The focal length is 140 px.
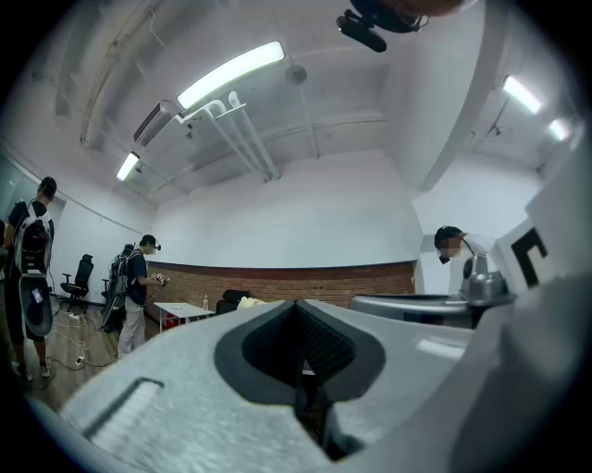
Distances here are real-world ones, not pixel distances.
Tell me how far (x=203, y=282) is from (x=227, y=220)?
1.11m

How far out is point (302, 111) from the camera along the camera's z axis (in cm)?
147.6

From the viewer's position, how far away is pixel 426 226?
1157 millimetres

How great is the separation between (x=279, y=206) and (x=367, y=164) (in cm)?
143.0

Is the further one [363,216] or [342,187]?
[342,187]

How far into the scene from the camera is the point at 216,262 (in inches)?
75.69

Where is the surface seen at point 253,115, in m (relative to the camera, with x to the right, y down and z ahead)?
(-0.583, -1.650, 1.524)

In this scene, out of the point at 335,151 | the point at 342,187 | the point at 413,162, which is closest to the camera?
the point at 413,162

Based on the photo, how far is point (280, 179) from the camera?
2088 mm

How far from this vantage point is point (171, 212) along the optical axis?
2763 mm

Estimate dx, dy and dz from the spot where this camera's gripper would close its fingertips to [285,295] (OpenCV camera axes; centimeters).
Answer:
(-14.3, 68.9, 151.6)

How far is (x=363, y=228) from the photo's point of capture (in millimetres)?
1530

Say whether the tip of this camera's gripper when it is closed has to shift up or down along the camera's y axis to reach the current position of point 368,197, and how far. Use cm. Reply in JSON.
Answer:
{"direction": "up", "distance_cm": 53.4}

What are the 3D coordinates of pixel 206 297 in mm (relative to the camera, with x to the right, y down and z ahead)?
(-1439, 1004, 1909)

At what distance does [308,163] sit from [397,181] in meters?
1.34

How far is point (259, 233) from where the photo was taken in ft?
6.15

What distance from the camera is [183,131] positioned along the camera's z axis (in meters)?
1.16

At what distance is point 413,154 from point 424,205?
1.923ft

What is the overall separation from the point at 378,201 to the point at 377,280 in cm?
95.5

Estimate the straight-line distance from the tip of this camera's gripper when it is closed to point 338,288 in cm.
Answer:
157.0

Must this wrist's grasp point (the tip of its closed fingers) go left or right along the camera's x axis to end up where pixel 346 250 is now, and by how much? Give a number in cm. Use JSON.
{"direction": "right", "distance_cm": 55.2}

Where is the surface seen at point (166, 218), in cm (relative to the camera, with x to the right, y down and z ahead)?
(-325.7, -41.1, 275.9)

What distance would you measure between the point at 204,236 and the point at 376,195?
8.919 feet

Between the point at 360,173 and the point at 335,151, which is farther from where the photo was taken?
the point at 335,151

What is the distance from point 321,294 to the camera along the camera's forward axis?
1.52m

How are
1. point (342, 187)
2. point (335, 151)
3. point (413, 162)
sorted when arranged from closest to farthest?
point (413, 162), point (342, 187), point (335, 151)

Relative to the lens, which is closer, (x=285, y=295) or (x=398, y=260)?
(x=398, y=260)
